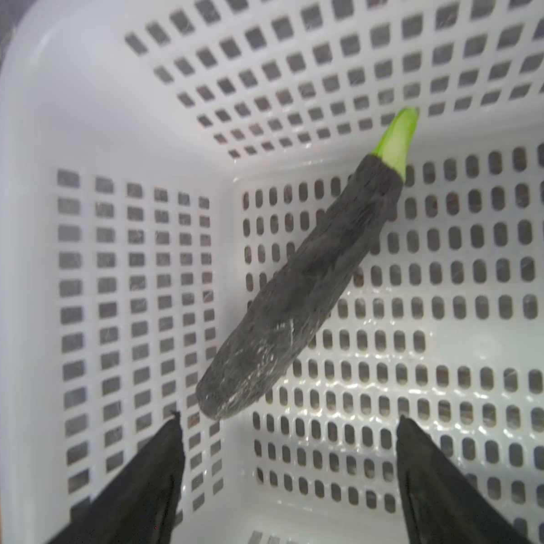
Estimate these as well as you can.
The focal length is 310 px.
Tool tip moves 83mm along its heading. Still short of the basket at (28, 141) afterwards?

No

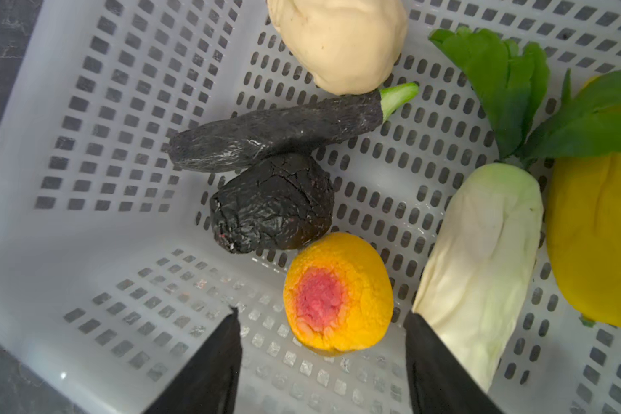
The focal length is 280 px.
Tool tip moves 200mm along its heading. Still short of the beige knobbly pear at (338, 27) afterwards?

No

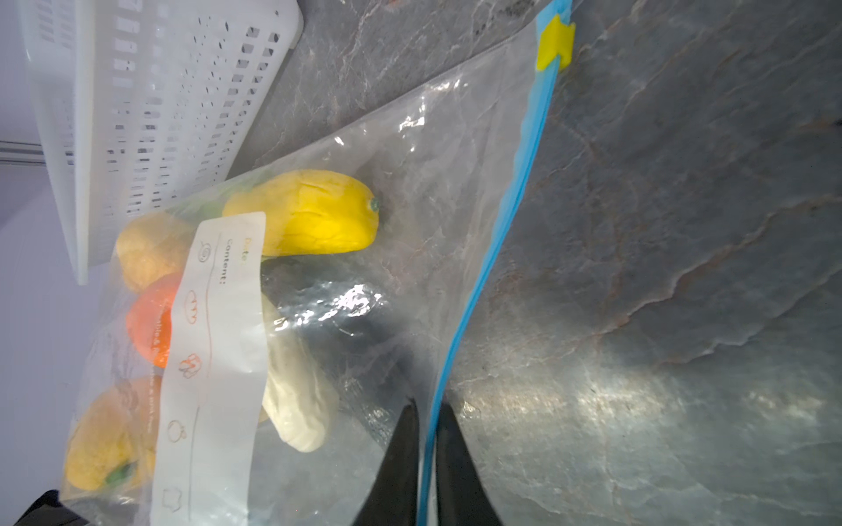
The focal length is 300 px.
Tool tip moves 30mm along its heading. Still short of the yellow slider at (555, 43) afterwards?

Yes

